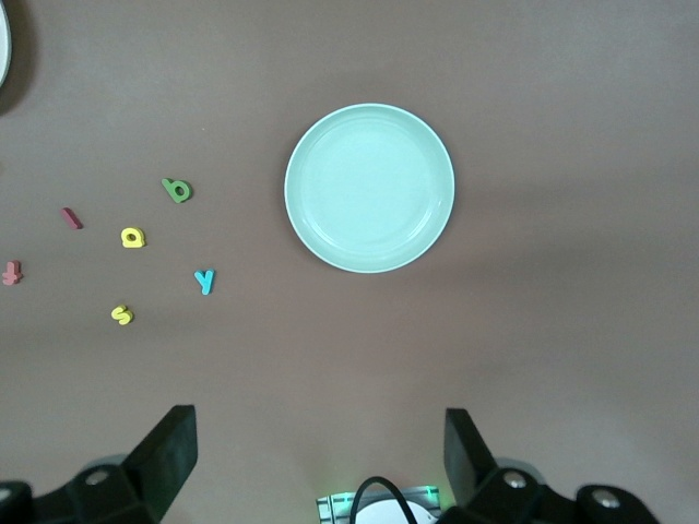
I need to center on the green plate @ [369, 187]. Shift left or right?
Right, I think.
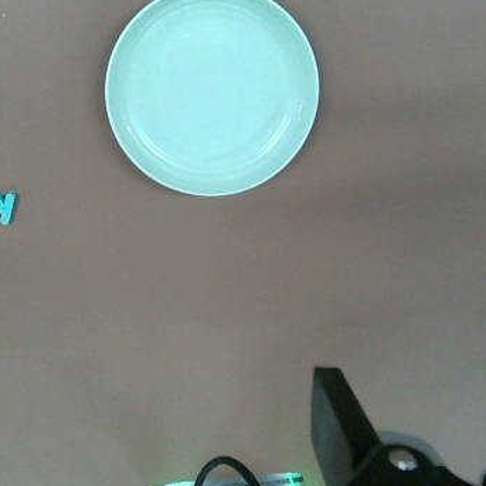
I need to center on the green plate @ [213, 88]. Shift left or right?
Right, I think.
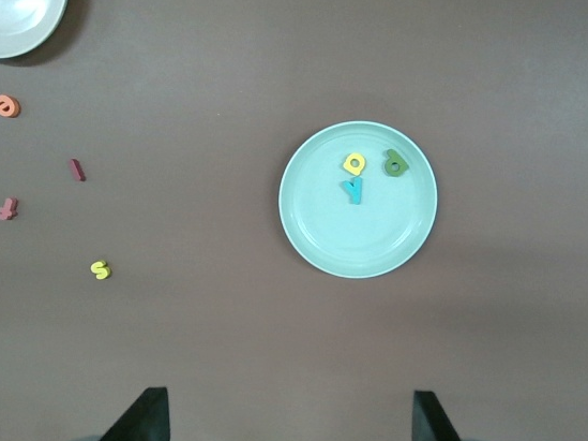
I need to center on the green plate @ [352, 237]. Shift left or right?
Right, I think.
